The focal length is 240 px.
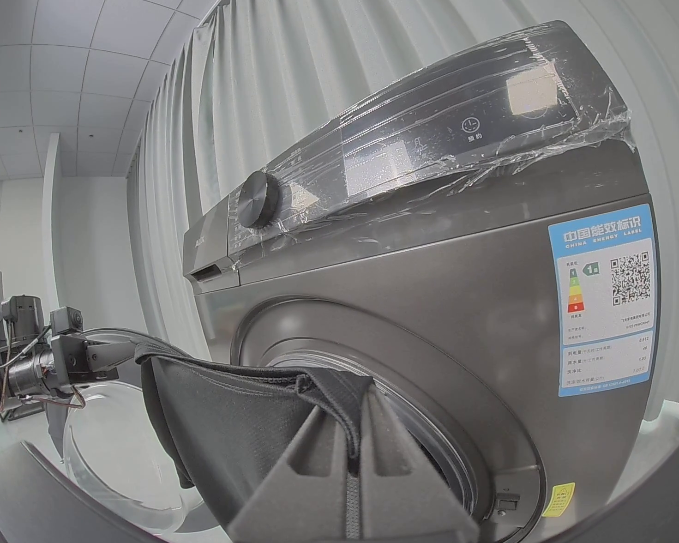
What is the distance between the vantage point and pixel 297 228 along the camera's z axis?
20.7 centimetres

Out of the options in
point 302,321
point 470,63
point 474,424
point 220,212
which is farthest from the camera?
point 220,212

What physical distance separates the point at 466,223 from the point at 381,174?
6.5 cm

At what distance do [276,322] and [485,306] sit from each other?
0.727ft

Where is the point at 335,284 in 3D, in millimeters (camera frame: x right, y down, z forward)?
(-3, 11, 201)

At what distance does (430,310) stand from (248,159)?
115.9 centimetres

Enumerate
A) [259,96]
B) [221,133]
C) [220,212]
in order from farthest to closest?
[221,133]
[259,96]
[220,212]

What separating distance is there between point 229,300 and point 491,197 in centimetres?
33.1

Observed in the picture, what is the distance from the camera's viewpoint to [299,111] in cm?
82.6

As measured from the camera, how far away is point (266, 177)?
0.219 m

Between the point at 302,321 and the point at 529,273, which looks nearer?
the point at 529,273

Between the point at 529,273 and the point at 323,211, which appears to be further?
the point at 323,211

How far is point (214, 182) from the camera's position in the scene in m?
1.214

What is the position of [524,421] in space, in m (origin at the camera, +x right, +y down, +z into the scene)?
(0.131, 0.110, 0.127)

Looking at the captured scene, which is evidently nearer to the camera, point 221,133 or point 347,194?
point 347,194

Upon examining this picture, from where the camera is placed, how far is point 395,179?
14.6cm

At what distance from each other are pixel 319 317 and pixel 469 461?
193mm

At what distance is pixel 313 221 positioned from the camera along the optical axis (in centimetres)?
19.4

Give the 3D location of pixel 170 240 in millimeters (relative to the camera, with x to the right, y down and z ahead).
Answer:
(-1116, -191, 1373)

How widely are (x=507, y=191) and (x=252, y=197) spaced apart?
0.226 m

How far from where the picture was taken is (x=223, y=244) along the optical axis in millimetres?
300

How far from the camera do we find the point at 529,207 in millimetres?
108

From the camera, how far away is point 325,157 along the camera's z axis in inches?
7.35
